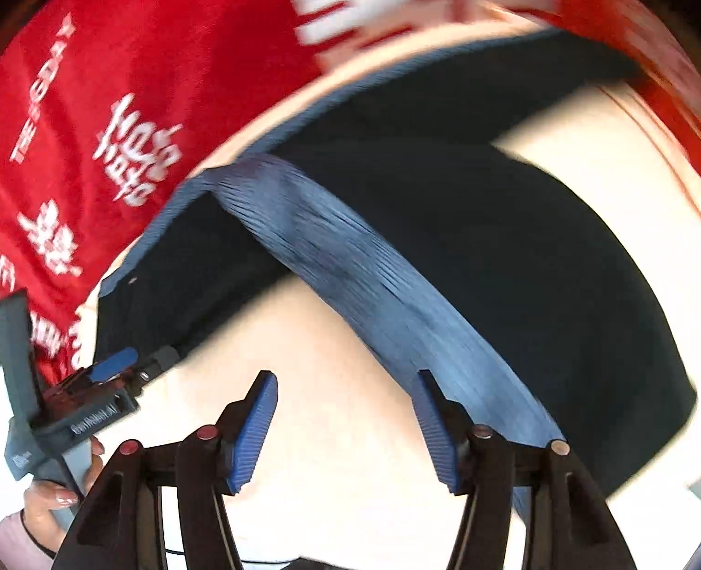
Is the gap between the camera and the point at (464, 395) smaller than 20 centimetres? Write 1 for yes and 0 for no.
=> 1
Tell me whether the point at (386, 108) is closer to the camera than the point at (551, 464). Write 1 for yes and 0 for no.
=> 0
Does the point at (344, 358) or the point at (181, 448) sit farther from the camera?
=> point at (344, 358)
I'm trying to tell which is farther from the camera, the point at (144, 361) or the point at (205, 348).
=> point at (205, 348)
